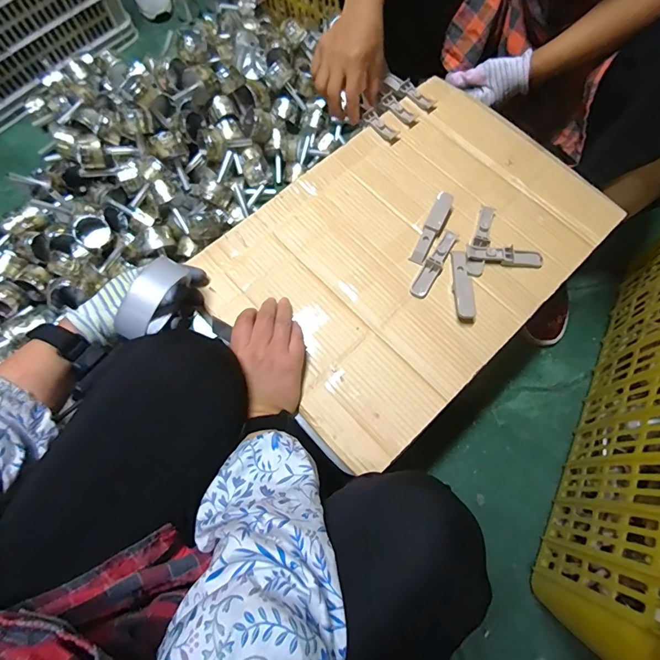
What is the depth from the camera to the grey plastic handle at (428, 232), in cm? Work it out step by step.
Edges: (449, 193), (416, 263)
Physical size across the view: about 9.9 cm
Size in the image = sqrt((449 - 416)^2 + (263 - 193)^2) = 77 px
Focal length: about 390 px
Distance from the camera = focal length * physical size / size in the image = 390 * 9.9 / 77 = 50.1 cm
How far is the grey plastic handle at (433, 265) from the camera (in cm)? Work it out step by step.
Edges: (451, 232), (416, 297)
Physical size across the view: about 9.3 cm
Size in the image = sqrt((451 - 416)^2 + (297 - 232)^2) = 74 px
Distance from the camera = focal length * physical size / size in the image = 390 * 9.3 / 74 = 49.0 cm
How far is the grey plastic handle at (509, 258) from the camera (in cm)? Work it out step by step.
Edges: (465, 254), (542, 259)
Physical size across the view: about 9.9 cm
Size in the image = sqrt((542 - 465)^2 + (259 - 254)^2) = 77 px
Distance from the camera = focal length * physical size / size in the image = 390 * 9.9 / 77 = 50.1 cm
